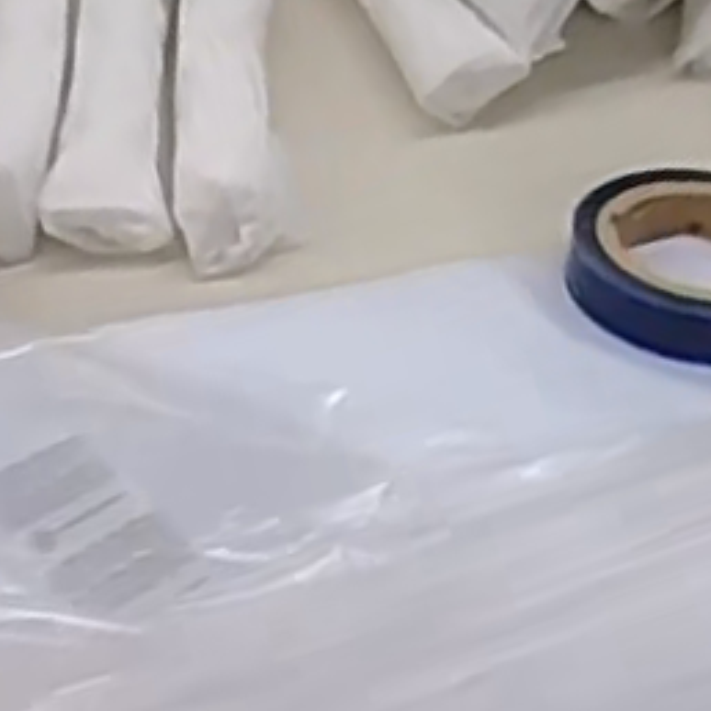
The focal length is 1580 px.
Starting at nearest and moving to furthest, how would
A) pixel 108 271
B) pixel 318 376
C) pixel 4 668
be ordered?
pixel 4 668 → pixel 318 376 → pixel 108 271

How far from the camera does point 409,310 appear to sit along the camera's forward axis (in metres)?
0.67

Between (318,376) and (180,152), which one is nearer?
(318,376)

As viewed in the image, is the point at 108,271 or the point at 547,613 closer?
the point at 547,613

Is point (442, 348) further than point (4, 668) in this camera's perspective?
Yes

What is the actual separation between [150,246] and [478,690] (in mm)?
301

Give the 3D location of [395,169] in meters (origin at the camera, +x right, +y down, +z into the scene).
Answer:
(0.019, -0.092, 0.788)

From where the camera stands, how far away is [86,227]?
0.73 metres

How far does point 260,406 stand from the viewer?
2.075 feet

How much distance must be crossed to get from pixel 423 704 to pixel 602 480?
0.09m

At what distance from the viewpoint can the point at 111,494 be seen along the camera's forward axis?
58.8 cm

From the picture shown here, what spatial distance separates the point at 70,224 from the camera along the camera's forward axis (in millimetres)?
725

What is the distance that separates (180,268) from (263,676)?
0.902ft

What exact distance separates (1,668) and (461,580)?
0.493 feet

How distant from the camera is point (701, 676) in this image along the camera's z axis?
0.51m

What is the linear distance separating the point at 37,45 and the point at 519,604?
436 millimetres

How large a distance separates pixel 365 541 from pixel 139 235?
26.1cm

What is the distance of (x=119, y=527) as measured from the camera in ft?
1.90

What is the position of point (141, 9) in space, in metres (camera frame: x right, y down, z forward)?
(-0.110, -0.178, 0.814)

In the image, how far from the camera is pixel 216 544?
1.900 feet

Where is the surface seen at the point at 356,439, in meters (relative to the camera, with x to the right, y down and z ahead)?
(0.000, 0.033, 0.611)

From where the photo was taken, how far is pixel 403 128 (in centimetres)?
80.7

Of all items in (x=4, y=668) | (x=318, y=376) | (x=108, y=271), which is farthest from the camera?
(x=108, y=271)
